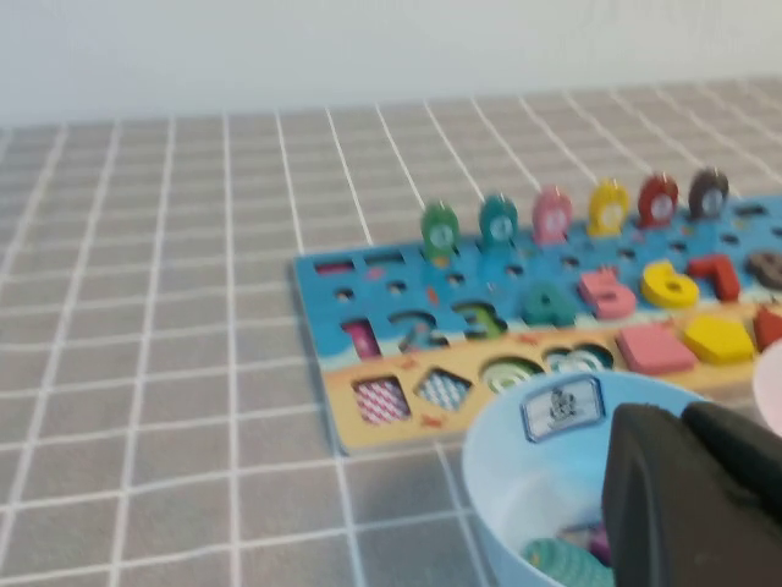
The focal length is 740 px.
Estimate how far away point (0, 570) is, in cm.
29.8
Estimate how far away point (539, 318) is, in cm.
41.9
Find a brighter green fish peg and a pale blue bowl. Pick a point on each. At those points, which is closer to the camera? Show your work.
Brighter green fish peg: pixel (438, 223), depth ≈ 46.8 cm
Pale blue bowl: pixel (535, 446), depth ≈ 32.7 cm
Comparison: 32.7 < 46.8
Closer: pale blue bowl
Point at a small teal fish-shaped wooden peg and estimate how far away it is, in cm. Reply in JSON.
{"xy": [555, 557], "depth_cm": 28.1}
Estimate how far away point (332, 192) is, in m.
0.579
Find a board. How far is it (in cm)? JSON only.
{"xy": [419, 339], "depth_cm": 41.1}
